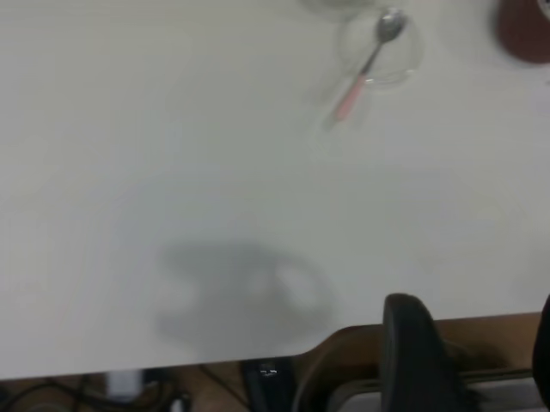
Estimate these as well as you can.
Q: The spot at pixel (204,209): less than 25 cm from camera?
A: No
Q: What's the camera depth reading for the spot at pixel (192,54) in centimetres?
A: About 55.0 cm
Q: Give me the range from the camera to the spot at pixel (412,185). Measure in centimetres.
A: About 55.1 cm
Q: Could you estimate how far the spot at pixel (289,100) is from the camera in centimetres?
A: About 55.2 cm
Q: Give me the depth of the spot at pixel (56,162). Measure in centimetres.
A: About 53.7 cm
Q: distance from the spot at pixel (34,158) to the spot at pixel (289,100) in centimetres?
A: About 26.5 cm
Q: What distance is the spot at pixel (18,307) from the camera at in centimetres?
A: About 52.8 cm
